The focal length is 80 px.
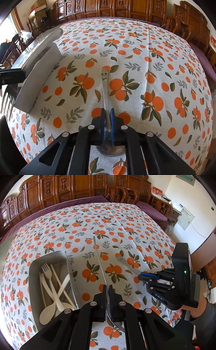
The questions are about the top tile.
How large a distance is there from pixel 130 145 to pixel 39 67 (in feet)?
0.740

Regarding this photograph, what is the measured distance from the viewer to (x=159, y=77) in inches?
6.14

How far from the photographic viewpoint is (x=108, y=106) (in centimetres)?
13.2

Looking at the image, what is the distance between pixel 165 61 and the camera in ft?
0.584

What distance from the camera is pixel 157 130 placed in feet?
0.355

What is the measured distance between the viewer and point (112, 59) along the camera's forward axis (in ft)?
0.617

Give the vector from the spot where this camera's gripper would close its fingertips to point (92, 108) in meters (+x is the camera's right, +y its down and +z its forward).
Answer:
(-0.027, -0.007, 0.007)

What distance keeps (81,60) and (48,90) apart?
0.112m

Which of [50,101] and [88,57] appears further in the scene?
[88,57]

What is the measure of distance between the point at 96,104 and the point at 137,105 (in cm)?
7.0

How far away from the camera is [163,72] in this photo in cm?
16.2

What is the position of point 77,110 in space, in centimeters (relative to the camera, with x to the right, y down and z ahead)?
(-5.2, 3.4, 13.6)

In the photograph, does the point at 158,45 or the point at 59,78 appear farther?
the point at 158,45

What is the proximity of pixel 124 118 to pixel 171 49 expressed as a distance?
0.299 metres

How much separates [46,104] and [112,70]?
6.48 inches

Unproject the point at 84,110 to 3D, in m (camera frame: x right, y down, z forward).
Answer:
(-0.039, 0.034, 0.136)

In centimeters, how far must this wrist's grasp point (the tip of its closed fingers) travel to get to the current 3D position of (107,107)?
1.0

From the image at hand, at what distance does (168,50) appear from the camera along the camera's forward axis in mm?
206

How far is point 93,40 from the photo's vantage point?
0.244 m

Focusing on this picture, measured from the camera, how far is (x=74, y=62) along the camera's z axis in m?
0.195

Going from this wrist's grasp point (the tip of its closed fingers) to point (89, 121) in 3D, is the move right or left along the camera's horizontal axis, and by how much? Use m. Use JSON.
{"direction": "left", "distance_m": 0.031}

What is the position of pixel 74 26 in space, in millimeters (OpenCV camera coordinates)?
(-209, -409, 380)

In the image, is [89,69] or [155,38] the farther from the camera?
[155,38]

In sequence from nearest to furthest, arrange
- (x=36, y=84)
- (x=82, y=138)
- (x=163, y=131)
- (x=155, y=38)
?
(x=82, y=138) < (x=163, y=131) < (x=36, y=84) < (x=155, y=38)

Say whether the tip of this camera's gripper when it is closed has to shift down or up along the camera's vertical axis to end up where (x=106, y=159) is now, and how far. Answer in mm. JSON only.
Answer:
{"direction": "down", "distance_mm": 69}

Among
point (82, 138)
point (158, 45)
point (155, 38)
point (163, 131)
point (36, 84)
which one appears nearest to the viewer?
point (82, 138)

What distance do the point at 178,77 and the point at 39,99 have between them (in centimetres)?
35.2
